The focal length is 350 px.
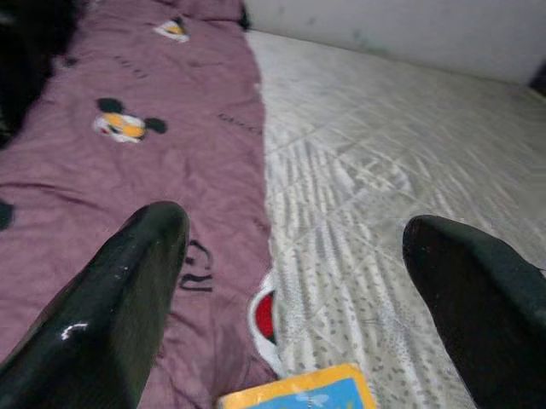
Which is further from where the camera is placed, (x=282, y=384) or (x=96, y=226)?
(x=96, y=226)

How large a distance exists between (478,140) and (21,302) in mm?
1084

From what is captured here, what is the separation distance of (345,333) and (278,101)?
60.6 centimetres

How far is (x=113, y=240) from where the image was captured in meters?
0.07

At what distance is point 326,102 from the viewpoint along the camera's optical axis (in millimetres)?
923

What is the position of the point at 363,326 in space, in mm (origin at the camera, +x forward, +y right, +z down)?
(456, 112, 161)

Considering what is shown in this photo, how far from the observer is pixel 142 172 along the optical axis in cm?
54.4

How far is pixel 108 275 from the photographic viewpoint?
6.3cm

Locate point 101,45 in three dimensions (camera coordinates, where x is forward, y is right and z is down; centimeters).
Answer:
(79.7, -41.2, -37.3)

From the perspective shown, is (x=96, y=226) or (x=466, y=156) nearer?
(x=96, y=226)

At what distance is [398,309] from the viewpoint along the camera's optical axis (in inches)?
19.26

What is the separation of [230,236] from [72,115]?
0.39 metres

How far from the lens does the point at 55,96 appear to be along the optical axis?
642 millimetres

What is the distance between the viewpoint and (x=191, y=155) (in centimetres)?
59.5

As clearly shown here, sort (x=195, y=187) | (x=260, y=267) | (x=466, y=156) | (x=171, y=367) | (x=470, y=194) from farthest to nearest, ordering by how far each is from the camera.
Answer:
(x=466, y=156)
(x=470, y=194)
(x=195, y=187)
(x=260, y=267)
(x=171, y=367)

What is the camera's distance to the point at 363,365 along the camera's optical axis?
41.8 cm

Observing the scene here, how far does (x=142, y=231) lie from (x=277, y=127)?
2.373 feet

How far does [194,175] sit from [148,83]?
318mm

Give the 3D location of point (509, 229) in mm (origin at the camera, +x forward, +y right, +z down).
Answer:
(696, 468, 49)

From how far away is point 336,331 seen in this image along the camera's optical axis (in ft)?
1.45

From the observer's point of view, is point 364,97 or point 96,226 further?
point 364,97

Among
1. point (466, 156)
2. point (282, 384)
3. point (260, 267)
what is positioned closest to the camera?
point (282, 384)

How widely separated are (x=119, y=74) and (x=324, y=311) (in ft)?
2.11
